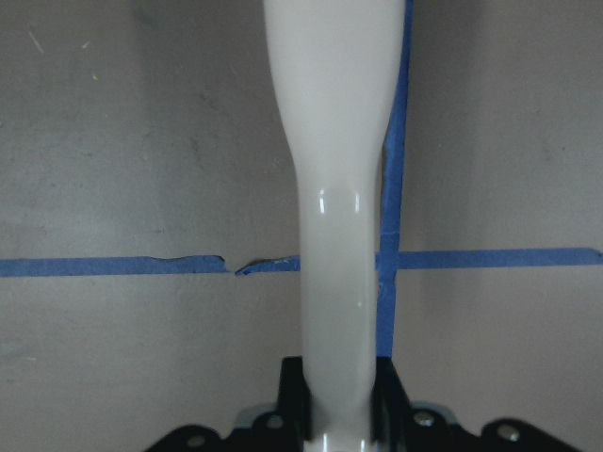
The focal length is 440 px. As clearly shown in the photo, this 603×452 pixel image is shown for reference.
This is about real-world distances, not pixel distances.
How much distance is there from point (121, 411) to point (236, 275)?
11.7cm

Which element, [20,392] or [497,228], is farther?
[20,392]

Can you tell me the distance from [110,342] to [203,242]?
3.24 inches

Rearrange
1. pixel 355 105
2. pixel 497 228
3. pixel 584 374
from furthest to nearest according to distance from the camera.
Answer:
pixel 584 374 → pixel 497 228 → pixel 355 105

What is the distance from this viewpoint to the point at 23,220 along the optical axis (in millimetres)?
216

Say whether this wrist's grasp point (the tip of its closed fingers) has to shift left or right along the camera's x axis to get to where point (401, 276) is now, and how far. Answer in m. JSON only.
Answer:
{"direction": "right", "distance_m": 0.039}

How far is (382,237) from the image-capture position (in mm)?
220

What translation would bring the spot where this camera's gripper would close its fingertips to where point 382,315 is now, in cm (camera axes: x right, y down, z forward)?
(3.1, -1.0, 7.6)

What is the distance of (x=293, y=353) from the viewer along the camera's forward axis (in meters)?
0.245

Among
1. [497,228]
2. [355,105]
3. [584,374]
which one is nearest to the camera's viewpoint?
[355,105]

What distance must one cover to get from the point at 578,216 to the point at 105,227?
0.771ft

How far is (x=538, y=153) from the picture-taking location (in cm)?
20.5

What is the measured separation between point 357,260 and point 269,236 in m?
0.079

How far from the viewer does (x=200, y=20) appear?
0.184 m

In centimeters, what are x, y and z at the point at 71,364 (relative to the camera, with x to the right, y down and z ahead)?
(-13.1, 7.8, 24.7)

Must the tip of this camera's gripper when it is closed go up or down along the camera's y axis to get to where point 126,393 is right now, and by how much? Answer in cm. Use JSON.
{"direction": "down", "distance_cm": 3.9}

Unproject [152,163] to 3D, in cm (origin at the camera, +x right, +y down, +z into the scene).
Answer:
(-7.1, -3.0, 20.6)

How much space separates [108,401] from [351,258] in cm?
19.2

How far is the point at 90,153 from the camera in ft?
0.671

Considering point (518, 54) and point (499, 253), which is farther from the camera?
point (499, 253)

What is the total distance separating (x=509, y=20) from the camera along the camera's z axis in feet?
0.604

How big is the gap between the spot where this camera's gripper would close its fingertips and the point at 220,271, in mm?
93

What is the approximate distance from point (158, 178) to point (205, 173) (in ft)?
0.075

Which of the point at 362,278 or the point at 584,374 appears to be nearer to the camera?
the point at 362,278

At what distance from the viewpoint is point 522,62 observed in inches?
7.49

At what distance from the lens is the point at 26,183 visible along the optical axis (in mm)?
209

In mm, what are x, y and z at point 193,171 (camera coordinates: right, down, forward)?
(-52, -27, 208)
